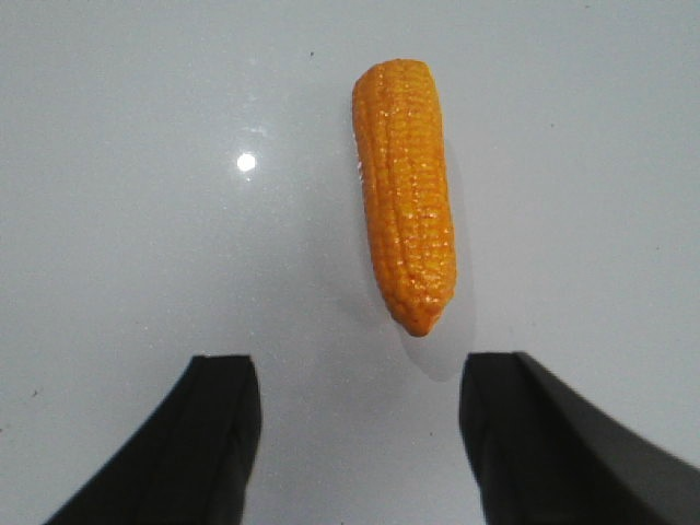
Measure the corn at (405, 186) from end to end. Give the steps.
True span: about 13.2 cm
Opposite edges: (389, 61), (425, 333)
Span in the image = sqrt((425 - 389)^2 + (333 - 61)^2) = 274 px
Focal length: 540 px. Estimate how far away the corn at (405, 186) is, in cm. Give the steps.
Distance = focal length * true span / span in the image = 540 * 13.2 / 274 = 26.0 cm
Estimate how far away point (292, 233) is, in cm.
28.2
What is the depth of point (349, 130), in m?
0.30
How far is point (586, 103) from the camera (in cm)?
29.8
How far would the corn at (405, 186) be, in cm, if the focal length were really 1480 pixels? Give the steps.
Distance = focal length * true span / span in the image = 1480 * 13.2 / 274 = 71.3 cm
